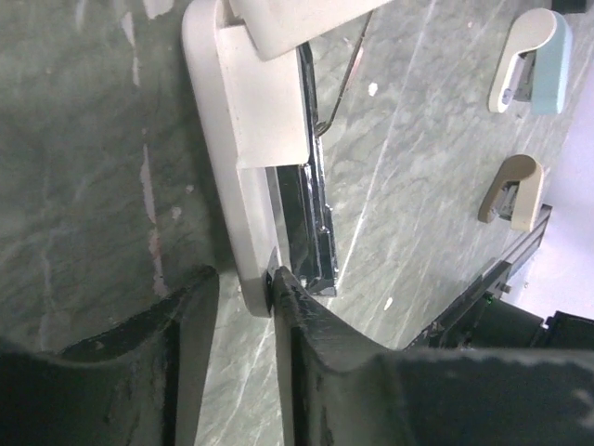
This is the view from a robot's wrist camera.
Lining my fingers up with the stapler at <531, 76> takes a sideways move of 19.2 centimeters right.
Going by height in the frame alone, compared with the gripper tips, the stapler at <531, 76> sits higher.
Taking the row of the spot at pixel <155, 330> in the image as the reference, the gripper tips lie above it.
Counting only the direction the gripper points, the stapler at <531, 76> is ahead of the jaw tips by 17.0 centimeters.
